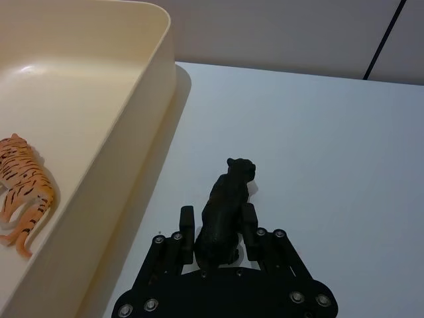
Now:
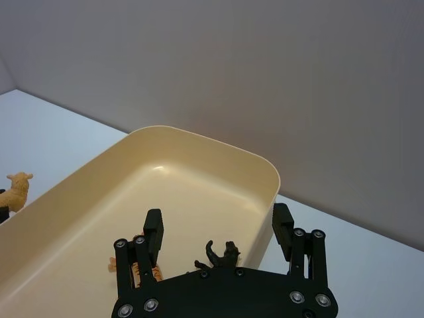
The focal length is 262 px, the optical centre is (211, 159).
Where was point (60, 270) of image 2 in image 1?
out of view
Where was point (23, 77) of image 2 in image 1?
out of view
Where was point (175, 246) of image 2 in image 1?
[63, 145]
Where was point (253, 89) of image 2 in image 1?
out of view
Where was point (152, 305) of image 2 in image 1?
on the gripper
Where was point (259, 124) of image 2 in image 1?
out of view
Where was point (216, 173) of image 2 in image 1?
[101, 52]
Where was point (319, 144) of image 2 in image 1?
out of view
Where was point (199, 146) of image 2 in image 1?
[64, 17]
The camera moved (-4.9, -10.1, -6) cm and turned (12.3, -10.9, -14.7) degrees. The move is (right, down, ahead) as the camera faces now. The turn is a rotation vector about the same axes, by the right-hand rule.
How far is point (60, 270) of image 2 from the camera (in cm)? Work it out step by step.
Same point in image 1: out of view, so can't triangulate
Depth ≈ 32.0 cm
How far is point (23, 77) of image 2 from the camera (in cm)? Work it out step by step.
Same point in image 1: out of view, so can't triangulate
Depth ≈ 63.3 cm
